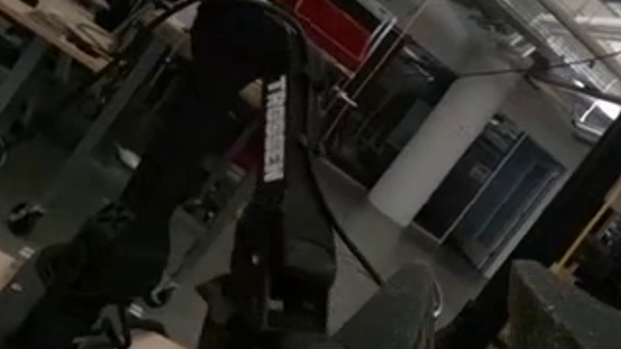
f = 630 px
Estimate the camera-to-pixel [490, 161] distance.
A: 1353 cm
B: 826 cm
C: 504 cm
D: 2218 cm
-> C
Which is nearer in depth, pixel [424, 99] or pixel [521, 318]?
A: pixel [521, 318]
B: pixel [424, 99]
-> A
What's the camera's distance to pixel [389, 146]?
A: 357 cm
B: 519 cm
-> B
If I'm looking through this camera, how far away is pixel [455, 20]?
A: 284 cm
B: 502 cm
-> B
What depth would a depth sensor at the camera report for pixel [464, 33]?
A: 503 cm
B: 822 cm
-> A
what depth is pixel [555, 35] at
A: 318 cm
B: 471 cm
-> B
